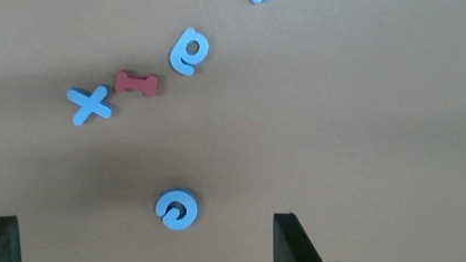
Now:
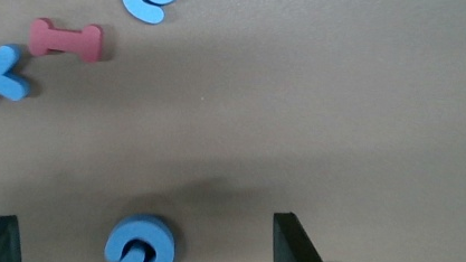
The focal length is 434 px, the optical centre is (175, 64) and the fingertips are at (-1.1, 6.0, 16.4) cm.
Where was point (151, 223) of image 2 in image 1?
[184, 192]
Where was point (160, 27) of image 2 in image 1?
[192, 77]
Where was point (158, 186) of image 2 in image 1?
[189, 171]
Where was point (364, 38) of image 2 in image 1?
[311, 85]
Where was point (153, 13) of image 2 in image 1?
[188, 70]
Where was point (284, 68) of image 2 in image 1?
[264, 102]
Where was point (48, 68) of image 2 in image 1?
[125, 99]
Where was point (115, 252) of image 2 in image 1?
[162, 209]
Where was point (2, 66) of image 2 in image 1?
[99, 98]
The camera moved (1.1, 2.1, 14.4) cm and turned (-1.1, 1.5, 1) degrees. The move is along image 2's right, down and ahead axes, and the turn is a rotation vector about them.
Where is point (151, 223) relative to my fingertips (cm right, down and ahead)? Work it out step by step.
Match in image 1: (184, 192)
Lens distortion: small
With the camera's turn undone = (184, 192) rotated by (1.1, -1.5, -1) degrees = (175, 183)
Shift in y = 183 − 223 = -40 px
Pixels from centre = 183 − 64 = 119 px
Depth = (focal length × move down − pixels from centre × move ahead) / shift = (434 × 2.1 − 119 × 14.4) / (-40) = (911.4 − 1713.6) / (-40) = -802.2 / (-40) = 20.1 cm
Right of the camera = (x − centre x) × depth / focal length = (151 − 175) × 20.1 / 434 = -1.1 cm
Down from the camera = (y − centre y) × depth / focal length = (223 − 64) × 20.1 / 434 = 7.4 cm
Offset = (right, down, depth) − fingertips = (-1.1, 7.4, 20.1) − (-1.1, 6.0, 16.4) = (0.0, 1.4, 3.7) cm
If I closed now, would that point be between the fingertips? no
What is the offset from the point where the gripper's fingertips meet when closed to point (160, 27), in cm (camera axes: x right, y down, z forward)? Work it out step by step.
Match in image 1: (192, 77)
Lens distortion: small
With the camera's turn undone = (192, 77) rotated by (1.1, -1.5, -1) degrees = (181, 68)
Shift in y = 68 − 27 = 41 px
Pixels from centre = 68 − 64 = 4 px
Depth = (focal length × move down − pixels from centre × move ahead) / shift = (434 × 2.1 − 4 × 14.4) / 41 = (911.4 − 57.6) / 41 = 853.8 / 41 = 20.8 cm
Right of the camera = (x − centre x) × depth / focal length = (160 − 175) × 20.8 / 434 = -0.7 cm
Down from the camera = (y − centre y) × depth / focal length = (27 − 64) × 20.8 / 434 = -1.8 cm
Offset = (right, down, depth) − fingertips = (-0.7, -1.8, 20.8) − (-1.1, 6.0, 16.4) = (0.4, -7.8, 4.4) cm
If I closed now, would that point be between the fingertips? no
